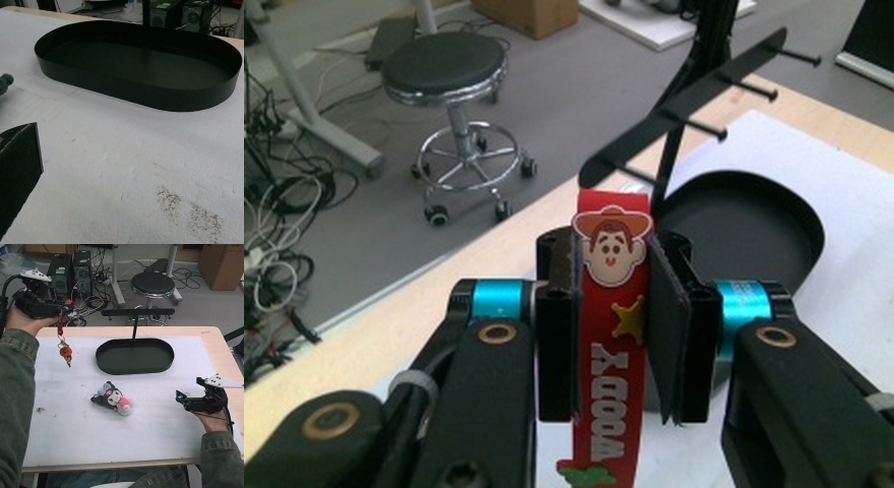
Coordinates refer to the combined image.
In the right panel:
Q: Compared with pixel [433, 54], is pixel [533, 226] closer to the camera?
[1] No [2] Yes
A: 2
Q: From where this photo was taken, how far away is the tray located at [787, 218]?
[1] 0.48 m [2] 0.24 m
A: 1
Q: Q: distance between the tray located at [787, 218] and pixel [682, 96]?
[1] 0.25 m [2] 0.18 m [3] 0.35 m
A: 1
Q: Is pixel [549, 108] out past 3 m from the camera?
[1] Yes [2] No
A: 2
